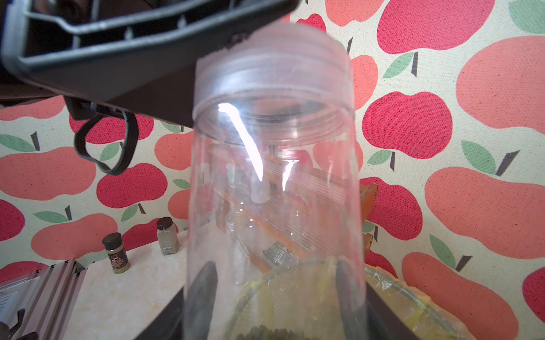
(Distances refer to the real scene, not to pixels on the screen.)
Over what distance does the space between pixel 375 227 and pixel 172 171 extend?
679 millimetres

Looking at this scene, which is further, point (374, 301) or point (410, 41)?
point (410, 41)

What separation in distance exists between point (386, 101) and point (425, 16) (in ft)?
0.518

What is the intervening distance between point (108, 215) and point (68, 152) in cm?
21.0

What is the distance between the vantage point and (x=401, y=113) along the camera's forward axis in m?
0.437

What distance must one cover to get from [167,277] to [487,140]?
783 mm

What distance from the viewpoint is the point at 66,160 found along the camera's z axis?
0.527 metres

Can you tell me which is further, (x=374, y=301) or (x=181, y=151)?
(x=181, y=151)

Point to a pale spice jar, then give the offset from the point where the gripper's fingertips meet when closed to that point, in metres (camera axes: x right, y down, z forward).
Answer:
(167,239), offset (-0.329, 0.168, 0.494)

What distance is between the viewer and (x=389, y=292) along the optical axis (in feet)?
0.702

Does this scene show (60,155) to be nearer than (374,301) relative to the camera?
No

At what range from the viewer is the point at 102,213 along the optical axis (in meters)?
0.606

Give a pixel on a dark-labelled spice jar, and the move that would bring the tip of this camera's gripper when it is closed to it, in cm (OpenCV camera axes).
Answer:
(116, 255), offset (-44.0, 18.9, 43.7)

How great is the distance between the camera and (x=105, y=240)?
1.697 ft

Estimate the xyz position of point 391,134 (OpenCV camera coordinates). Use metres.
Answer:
(0.284, -0.068, 0.462)

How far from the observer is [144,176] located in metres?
0.637

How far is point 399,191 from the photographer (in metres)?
0.469

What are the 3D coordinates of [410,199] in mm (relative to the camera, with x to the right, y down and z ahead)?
(325, 78, 452)

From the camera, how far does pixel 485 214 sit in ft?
1.170
